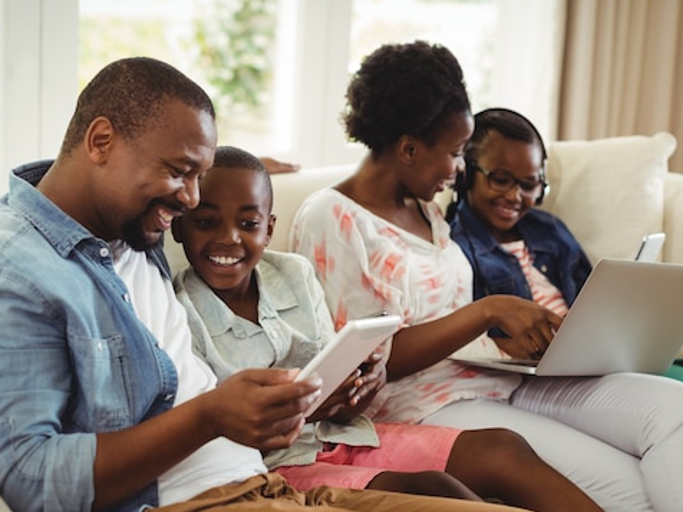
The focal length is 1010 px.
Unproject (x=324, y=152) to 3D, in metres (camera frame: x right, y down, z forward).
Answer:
(-0.05, -0.32, 3.11)

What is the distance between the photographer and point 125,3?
8.86ft

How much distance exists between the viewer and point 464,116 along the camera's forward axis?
7.06ft

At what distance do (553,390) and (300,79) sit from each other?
135 centimetres

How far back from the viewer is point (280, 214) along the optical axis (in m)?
2.16

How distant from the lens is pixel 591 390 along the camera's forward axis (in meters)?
2.02

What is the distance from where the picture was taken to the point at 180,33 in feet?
9.80

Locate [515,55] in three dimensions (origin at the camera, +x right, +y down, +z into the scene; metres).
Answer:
(0.61, -0.70, 3.51)

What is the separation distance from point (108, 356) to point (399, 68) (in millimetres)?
1068

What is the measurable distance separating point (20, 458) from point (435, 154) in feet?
3.81

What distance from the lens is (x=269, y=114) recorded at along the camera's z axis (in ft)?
10.4

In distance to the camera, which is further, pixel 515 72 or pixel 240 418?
pixel 515 72

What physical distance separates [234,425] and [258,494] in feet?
0.67

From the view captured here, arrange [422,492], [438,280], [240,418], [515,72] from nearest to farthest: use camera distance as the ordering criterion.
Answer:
[240,418]
[422,492]
[438,280]
[515,72]

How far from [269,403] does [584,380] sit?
3.21ft

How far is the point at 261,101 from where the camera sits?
126 inches

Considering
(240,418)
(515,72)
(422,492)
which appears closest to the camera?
(240,418)

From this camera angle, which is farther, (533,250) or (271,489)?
(533,250)

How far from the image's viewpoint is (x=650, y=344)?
2024 millimetres

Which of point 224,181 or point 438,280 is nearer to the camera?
point 224,181

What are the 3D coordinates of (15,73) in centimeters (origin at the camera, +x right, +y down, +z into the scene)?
(-71, -40, 222)

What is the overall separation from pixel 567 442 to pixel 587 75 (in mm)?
1782

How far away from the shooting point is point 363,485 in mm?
1656
